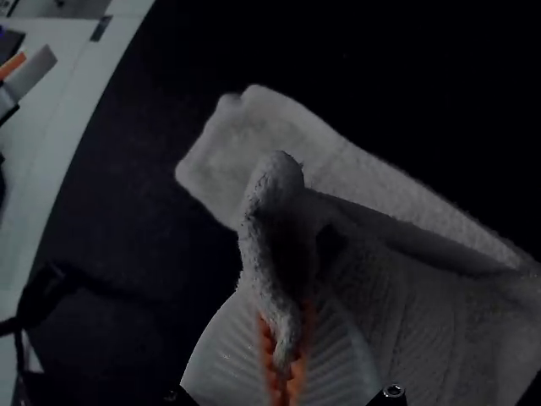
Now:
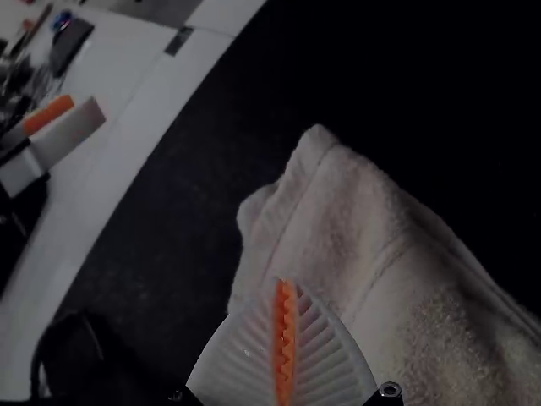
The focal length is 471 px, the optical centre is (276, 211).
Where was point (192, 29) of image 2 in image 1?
[110, 17]
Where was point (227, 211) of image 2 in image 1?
[151, 144]
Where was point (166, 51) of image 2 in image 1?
[91, 39]
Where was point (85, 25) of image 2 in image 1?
[18, 34]
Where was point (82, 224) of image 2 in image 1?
[40, 196]
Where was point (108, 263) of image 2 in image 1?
[66, 216]
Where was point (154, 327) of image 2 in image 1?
[108, 251]
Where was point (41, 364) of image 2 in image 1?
[22, 325]
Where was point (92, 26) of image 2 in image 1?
[24, 33]
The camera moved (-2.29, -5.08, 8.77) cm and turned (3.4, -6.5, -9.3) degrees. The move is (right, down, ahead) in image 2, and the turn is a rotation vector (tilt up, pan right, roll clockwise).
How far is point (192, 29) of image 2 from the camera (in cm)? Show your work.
Same point in image 1: (110, 17)
Lens distortion: too large to triangulate
Depth: about 55.2 cm
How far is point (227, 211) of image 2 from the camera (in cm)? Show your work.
Same point in image 1: (151, 144)
Lens distortion: too large to triangulate
Depth: about 34.1 cm
